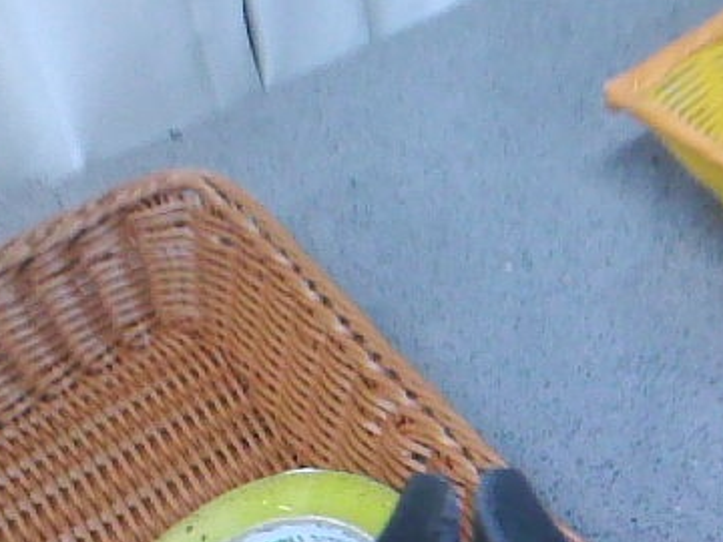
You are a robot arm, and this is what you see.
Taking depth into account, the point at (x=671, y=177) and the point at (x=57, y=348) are 30 cm apart.
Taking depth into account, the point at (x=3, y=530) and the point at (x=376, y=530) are 17 cm apart.
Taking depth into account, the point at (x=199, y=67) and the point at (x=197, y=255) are 17 cm apart.
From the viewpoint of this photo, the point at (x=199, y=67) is 56 cm away.
